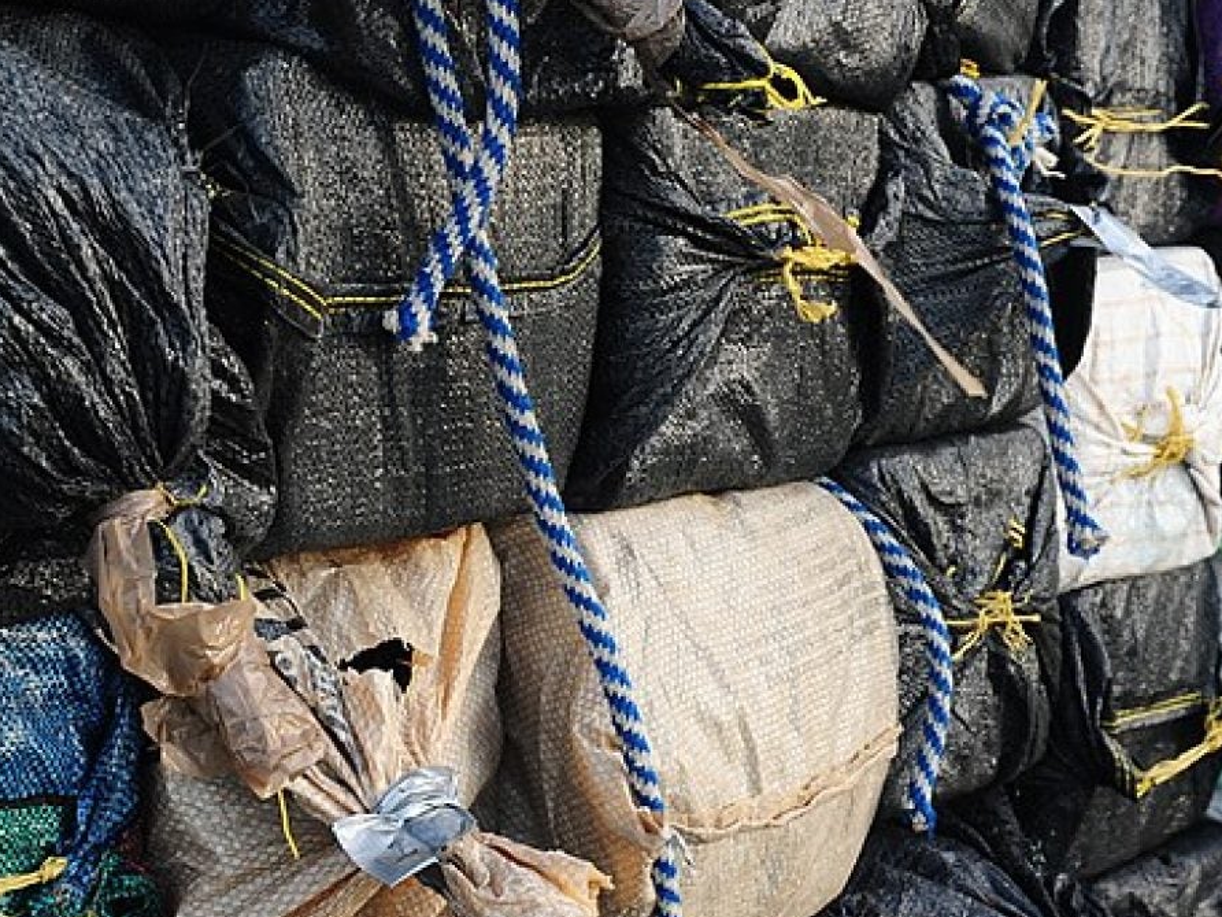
Query: Before I do anything, I need to know how wide the blue and white braided rope at pixel (x=1025, y=246) is. (Unit: m) Digits only.
Result: 0.02
Query: Give me the depth of the blue and white braided rope at pixel (x=1025, y=246). (Unit: m) Digits only.
Result: 2.43
Query: The burlap sack at pixel (x=713, y=706) is how far from the camera? (Unit: m) Digits only.
Result: 2.14
